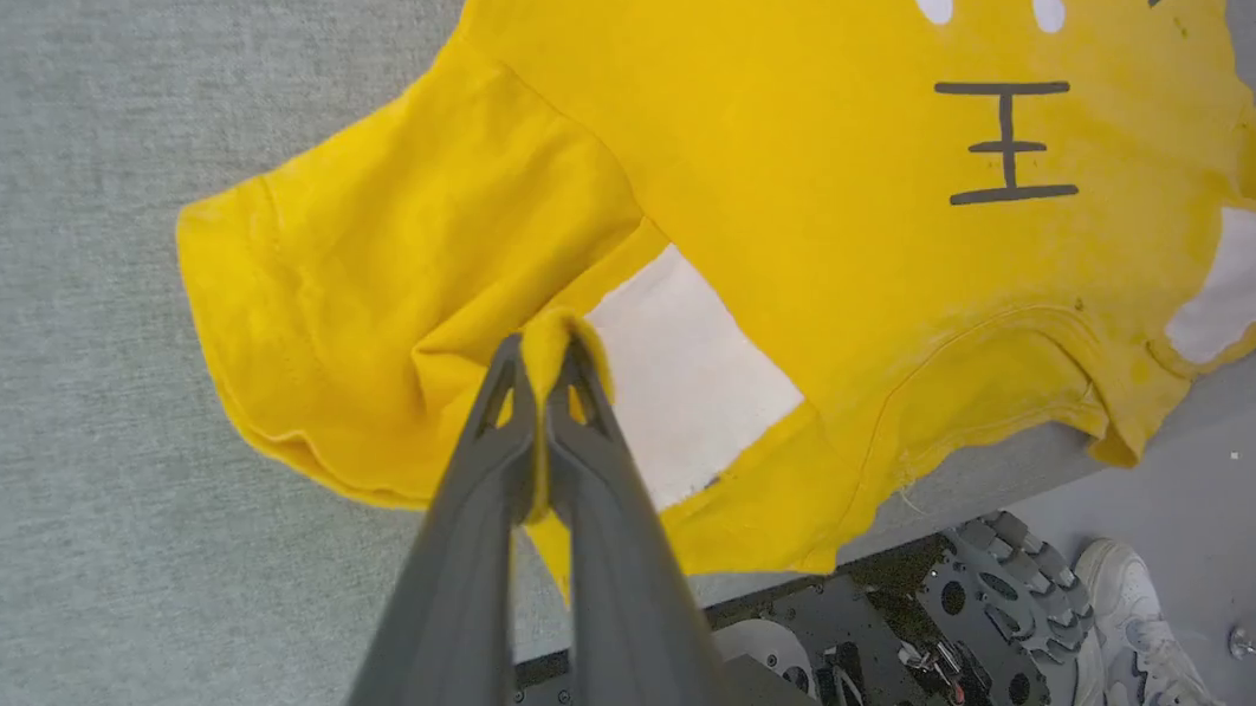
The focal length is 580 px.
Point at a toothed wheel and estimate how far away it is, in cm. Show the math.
Position in the image: (1035, 597)
Endpoints: (988, 610), (1062, 554)
Size in pixels = sqrt((1062 - 988)**2 + (610 - 554)**2) = 93 px
True size ~ 6.7 cm
Depth = focal length * true size / size in pixels = 580 * 6.7 / 93 = 41.8 cm
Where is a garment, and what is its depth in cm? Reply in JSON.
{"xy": [830, 128], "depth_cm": 17.3}
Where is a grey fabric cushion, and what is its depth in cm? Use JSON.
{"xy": [105, 24], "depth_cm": 12.1}
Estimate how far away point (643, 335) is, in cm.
15.1
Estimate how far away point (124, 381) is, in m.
0.124
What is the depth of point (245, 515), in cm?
13.4
